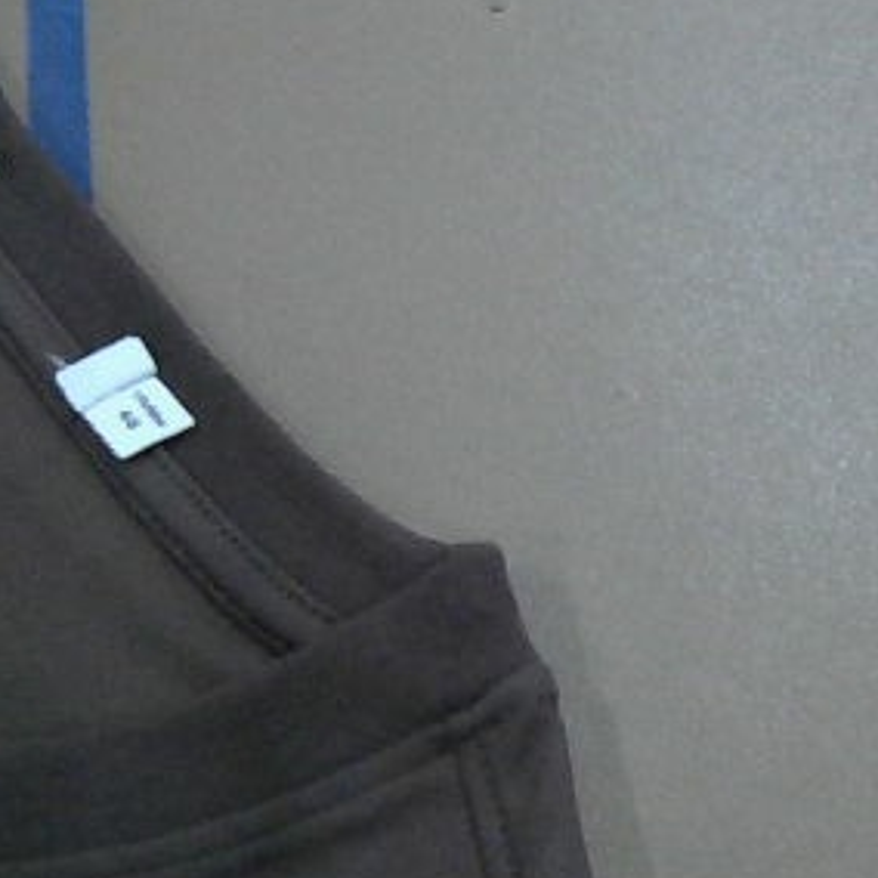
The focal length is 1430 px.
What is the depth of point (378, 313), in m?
0.22
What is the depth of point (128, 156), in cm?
23.2
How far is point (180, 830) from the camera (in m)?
0.18
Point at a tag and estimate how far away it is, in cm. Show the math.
Pixel: (112, 387)
Edge pixels: (89, 422), (156, 378)
Apparent span = sqrt((156 - 89)^2 + (422 - 378)^2) = 80 px
Physical span ≈ 1.1 cm
Depth = focal length * physical span / apparent span = 1430 * 1.1 / 80 = 19.7 cm
